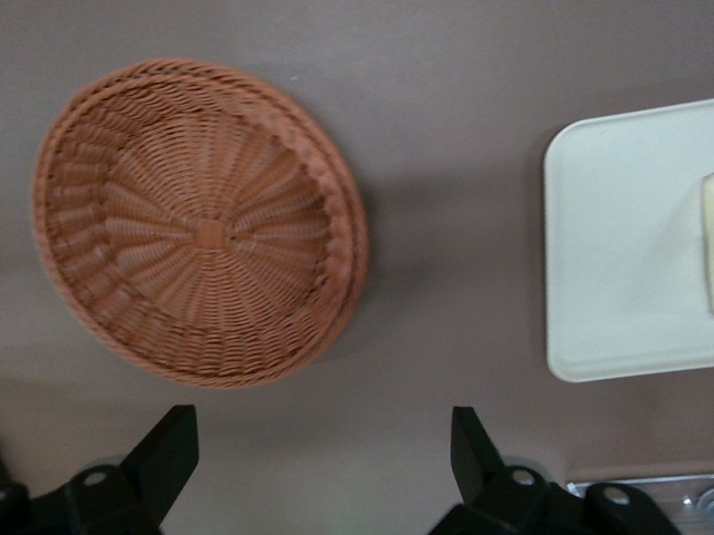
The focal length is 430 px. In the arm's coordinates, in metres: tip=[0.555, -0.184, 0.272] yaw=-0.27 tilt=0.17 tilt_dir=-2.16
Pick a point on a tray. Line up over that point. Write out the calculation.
Tray: at (626, 255)
Spot straight below the gripper: (356, 255)
Offset right in the image ≈ 0.257 m
Offset up in the image ≈ -0.017 m
Image right, in the arm's axes = (cos(yaw), sin(yaw)) = (cos(-0.27), sin(-0.27)) = (0.964, -0.267)
Image up, in the arm's axes = (-sin(yaw), cos(yaw)) = (0.267, 0.964)
Move = offset right × image right + offset up × image up = 0.257 × (0.964, -0.267) + (-0.017) × (0.267, 0.964) = (0.243, -0.085) m
Goal = tip + move = (0.555, -0.184) + (0.243, -0.085) = (0.798, -0.269) m
Length of the move = √(0.243² + (-0.085)²) = 0.257 m
Lined up before moving (within 0.02 m)? 0.257 ≥ 0.02, so no
